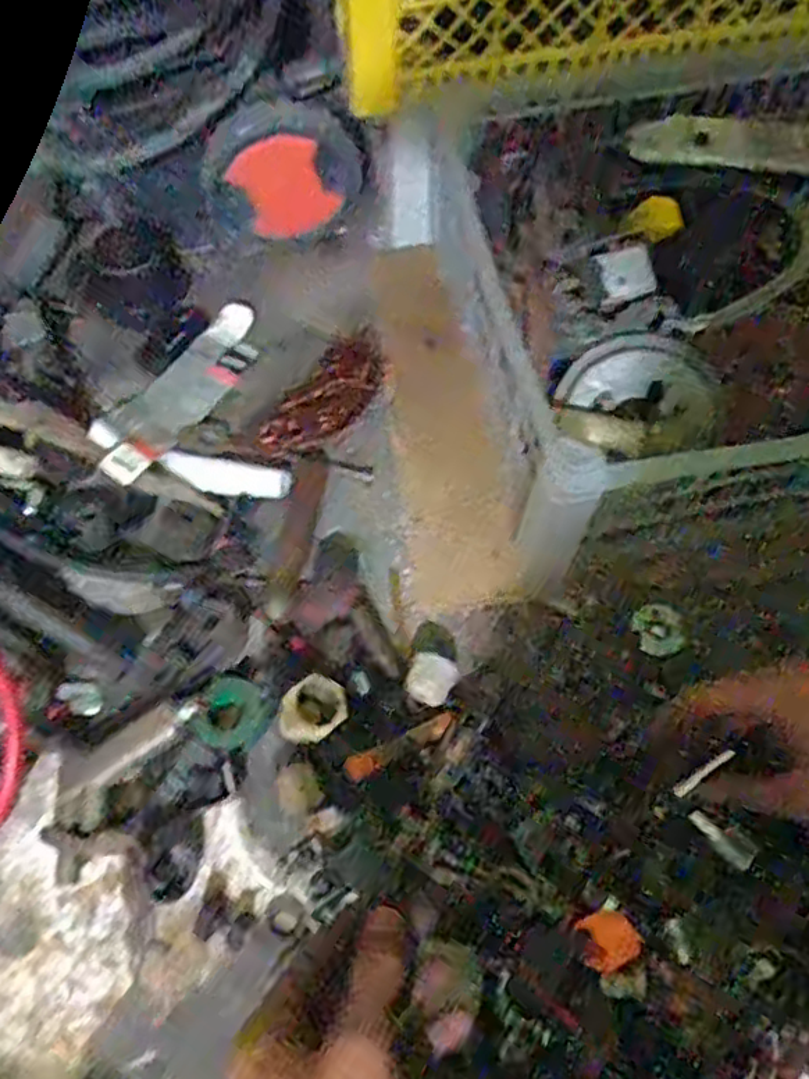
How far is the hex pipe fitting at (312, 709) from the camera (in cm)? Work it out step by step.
Edge pixels: (312, 673), (312, 743)
Real size ≈ 4.2 cm
Size in the image = 743 - 673 = 70 px
Focal length ≈ 800 px
Distance from the camera = focal length * real size / size in the image = 800 * 4.2 / 70 = 48.0 cm
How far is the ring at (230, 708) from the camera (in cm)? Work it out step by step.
Edge pixels: (246, 678), (216, 749)
Real size ≈ 4.8 cm
Size in the image = sqrt((246 - 216)^2 + (749 - 678)^2) = 77 px
Distance from the camera = focal length * real size / size in the image = 800 * 4.8 / 77 = 49.9 cm
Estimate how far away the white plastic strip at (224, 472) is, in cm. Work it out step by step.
Edge pixels: (157, 462), (291, 484)
Real size ≈ 9.6 cm
Size in the image = sqrt((291 - 157)^2 + (484 - 462)^2) = 136 px
Distance from the camera = focal length * real size / size in the image = 800 * 9.6 / 136 = 56.5 cm
